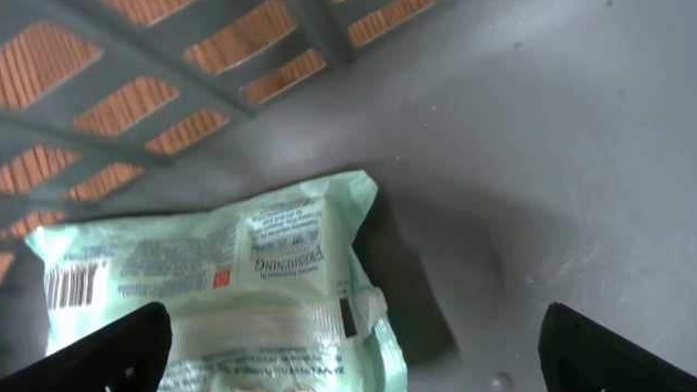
Input: Find the depth of the spot at pixel [308, 245]. Use cm. Format: JSON
Output: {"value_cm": 10.5}
Input: I'd like the distance from the camera to the spot at pixel [247, 341]. Use cm. Format: JSON
Output: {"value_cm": 10.3}
Input: What's the camera's distance to the spot at pixel [650, 166] in cm? Format: JSON
Output: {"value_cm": 11.0}
Input: Next, the distance between the spot at pixel [308, 245] and the spot at pixel [247, 341]. Use cm. Format: JSON
Output: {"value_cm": 3.3}
Input: Is the spot at pixel [616, 17] more distant from the camera than 20 cm? Format: JSON
Output: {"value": false}
